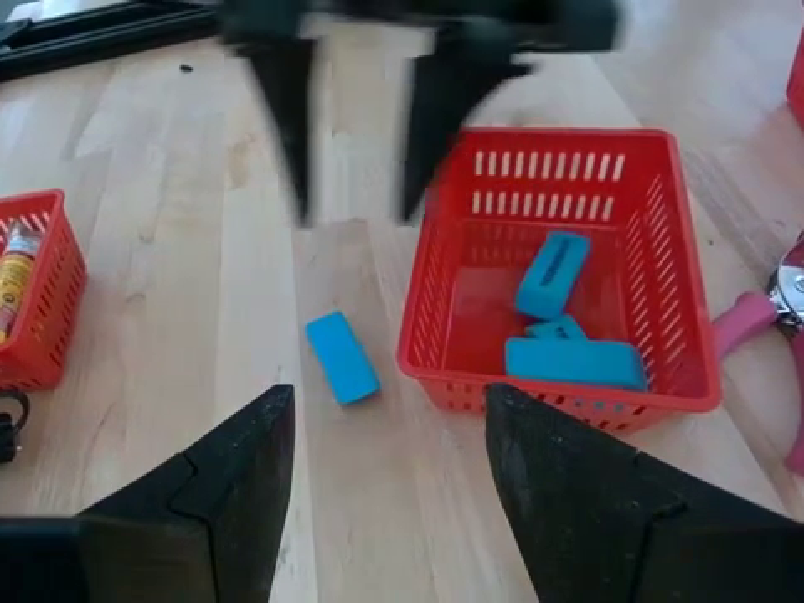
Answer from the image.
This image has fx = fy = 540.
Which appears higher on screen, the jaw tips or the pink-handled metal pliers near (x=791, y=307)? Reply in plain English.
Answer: In the photo, the pink-handled metal pliers near (x=791, y=307) appears higher than the jaw tips.
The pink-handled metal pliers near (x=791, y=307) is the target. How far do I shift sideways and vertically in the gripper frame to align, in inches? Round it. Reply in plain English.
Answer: The sideways and vertical offset from the gripper's axis to the pink-handled metal pliers near (x=791, y=307) is 8in to the right and 1in down.
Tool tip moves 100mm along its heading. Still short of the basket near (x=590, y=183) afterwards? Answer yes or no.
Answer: Yes
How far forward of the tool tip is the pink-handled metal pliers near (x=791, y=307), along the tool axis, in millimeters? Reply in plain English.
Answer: Along where the gripper points, the separation between its tips and the pink-handled metal pliers near (x=791, y=307) is 135mm.
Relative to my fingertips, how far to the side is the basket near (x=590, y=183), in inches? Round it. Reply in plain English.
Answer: The lateral offset of the basket near (x=590, y=183) from the gripper fingertips is 5in to the right.
